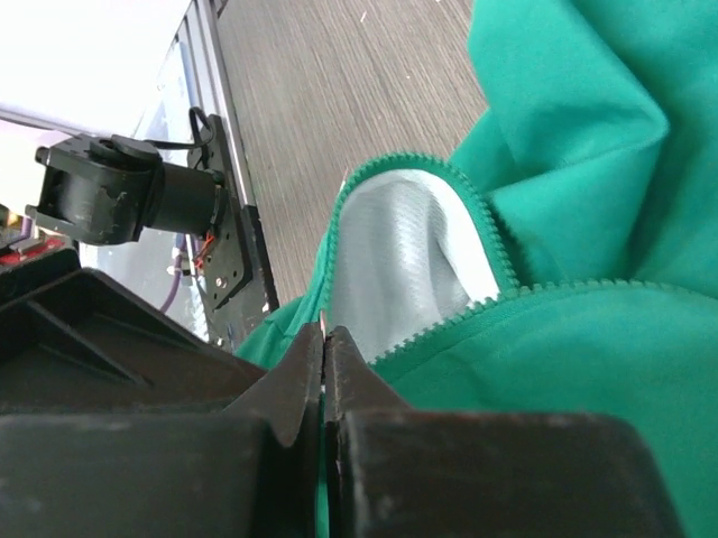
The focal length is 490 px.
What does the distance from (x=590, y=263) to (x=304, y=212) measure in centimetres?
24.5

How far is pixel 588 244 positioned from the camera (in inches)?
5.88

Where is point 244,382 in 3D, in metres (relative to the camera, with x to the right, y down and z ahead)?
(-0.034, 0.033, 0.139)

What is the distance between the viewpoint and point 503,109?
0.18 metres

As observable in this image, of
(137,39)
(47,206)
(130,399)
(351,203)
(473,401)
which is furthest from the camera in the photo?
(137,39)

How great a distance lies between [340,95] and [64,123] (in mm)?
543

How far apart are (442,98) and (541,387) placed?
18.3 centimetres

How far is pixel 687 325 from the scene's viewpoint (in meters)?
0.14

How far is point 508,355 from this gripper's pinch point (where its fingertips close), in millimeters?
58

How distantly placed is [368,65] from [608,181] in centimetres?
22.7

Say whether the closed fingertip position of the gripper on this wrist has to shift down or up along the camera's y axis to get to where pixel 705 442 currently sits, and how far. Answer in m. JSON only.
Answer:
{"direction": "down", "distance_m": 0.025}

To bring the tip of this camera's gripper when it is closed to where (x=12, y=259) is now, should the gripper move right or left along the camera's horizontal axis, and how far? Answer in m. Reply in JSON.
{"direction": "left", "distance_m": 0.098}

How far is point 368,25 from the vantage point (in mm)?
332

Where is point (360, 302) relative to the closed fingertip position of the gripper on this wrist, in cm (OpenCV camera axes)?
(1.2, -0.7, 4.6)

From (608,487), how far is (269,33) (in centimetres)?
47.8

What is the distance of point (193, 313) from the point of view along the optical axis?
0.49 m

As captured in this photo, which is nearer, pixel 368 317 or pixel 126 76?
pixel 368 317

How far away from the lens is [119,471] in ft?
0.10

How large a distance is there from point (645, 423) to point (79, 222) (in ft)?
1.27

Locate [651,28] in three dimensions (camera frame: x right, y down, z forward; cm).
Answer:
(9.1, -7.5, 15.5)

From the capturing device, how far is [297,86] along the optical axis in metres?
0.39

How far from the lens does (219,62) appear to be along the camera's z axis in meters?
0.53

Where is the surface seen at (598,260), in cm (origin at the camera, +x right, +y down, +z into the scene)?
(7.2, -0.2, 15.1)

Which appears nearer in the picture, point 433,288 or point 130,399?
point 130,399

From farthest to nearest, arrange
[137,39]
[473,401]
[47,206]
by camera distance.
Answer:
[137,39] > [47,206] > [473,401]

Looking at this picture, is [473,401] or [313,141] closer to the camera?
[473,401]

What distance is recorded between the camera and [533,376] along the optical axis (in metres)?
0.15
